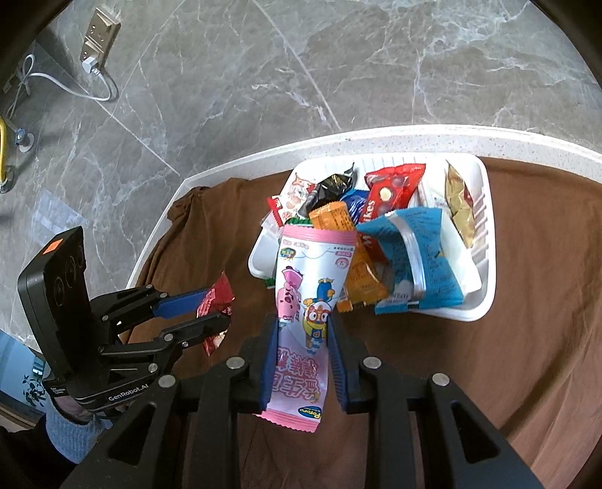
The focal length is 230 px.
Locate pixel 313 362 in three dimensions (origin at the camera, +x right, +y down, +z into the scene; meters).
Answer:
(0.007, 0.058, 0.119)

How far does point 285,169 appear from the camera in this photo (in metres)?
0.39

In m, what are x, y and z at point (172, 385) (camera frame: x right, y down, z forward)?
(-0.044, 0.044, 0.061)

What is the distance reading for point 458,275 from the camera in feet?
0.55

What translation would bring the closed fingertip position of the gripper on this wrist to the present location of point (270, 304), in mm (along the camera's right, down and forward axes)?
(-42, 23, 162)

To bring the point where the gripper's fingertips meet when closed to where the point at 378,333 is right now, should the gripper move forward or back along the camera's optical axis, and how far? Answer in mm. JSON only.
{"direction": "forward", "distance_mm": 82}

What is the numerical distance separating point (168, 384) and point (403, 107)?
32.6cm

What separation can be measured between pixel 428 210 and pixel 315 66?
214 mm

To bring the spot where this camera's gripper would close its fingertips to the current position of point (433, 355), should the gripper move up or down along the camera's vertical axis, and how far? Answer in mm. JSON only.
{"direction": "down", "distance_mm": 54}

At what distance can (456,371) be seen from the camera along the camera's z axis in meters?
0.15

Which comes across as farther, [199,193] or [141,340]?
[199,193]

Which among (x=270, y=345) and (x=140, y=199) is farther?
(x=140, y=199)

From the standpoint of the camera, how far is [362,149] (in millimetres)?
291

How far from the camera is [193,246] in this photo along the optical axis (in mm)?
450

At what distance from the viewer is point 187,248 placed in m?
0.46

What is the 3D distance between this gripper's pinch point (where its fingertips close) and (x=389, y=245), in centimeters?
10.7

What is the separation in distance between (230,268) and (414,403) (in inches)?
13.18

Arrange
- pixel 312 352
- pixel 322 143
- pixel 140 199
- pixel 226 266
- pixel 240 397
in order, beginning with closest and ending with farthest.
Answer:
pixel 240 397
pixel 312 352
pixel 322 143
pixel 226 266
pixel 140 199

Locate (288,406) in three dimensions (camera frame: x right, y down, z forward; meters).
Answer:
(-0.007, 0.079, 0.104)

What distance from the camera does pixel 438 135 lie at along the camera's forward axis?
21.6cm

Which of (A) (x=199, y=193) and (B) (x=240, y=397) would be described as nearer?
(B) (x=240, y=397)

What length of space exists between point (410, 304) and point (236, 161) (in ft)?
1.36

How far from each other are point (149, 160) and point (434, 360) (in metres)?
0.70

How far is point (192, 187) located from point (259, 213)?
314 mm

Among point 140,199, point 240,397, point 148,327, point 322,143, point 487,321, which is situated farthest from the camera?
point 140,199

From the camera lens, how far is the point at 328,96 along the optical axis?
243 millimetres

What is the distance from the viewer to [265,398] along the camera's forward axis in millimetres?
67
